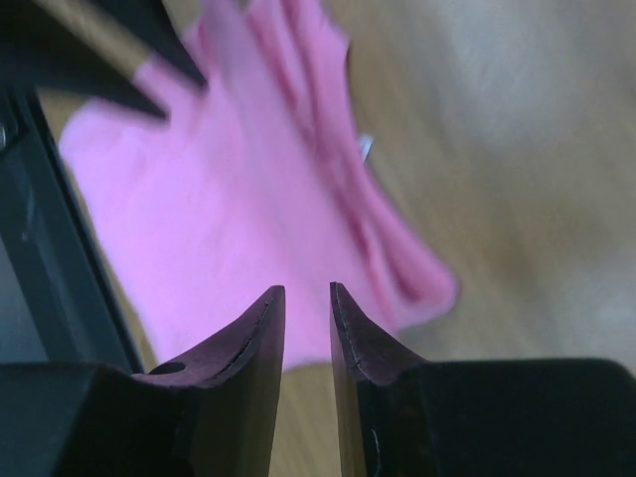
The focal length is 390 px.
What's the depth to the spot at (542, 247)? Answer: 19.7 centimeters
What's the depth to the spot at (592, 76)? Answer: 17.7 centimeters
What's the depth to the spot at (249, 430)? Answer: 8.4 centimeters
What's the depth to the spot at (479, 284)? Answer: 21.3 centimeters
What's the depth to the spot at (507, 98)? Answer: 19.4 centimeters
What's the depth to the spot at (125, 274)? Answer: 28.3 centimeters
